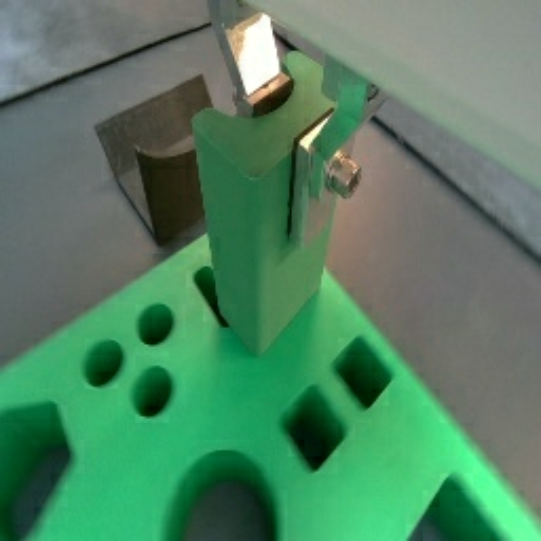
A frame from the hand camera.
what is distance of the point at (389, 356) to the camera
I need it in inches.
7.5 in.
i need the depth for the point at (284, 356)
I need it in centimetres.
18.8 cm.
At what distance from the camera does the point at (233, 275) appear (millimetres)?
161 mm.
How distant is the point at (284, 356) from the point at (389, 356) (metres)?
0.062 m.
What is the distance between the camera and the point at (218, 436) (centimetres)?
16.6 cm.
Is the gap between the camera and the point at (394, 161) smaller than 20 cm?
No.
